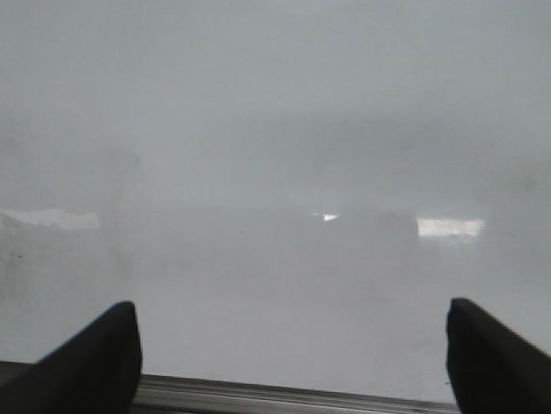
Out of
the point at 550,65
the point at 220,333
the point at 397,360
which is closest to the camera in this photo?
the point at 550,65

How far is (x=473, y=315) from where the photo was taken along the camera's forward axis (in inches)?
3.81

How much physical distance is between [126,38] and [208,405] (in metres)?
0.23

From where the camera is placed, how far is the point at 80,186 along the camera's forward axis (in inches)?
12.33

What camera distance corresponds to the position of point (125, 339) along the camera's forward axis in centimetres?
9.9

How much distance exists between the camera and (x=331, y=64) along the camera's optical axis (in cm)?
27.6

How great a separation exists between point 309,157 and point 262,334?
109 mm

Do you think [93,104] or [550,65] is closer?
[550,65]

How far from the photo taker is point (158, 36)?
0.973 ft

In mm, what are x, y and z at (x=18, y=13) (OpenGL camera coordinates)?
(-159, 120, -314)

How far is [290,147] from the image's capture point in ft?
0.93

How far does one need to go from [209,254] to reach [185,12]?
0.14 meters

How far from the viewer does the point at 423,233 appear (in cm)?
27.3

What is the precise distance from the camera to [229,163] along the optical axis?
0.29 meters

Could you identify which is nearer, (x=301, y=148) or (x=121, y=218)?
(x=301, y=148)

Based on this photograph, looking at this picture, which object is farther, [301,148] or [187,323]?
[187,323]

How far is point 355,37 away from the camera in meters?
0.27

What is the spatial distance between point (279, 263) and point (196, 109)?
0.10 m

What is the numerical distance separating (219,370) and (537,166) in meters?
0.22

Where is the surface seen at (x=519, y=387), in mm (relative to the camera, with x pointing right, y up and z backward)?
(36, -27, -73)

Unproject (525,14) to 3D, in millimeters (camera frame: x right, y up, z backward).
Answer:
(132, 101, -254)

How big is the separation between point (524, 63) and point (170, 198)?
0.699 feet

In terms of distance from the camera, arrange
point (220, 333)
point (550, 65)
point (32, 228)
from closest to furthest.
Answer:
1. point (550, 65)
2. point (220, 333)
3. point (32, 228)
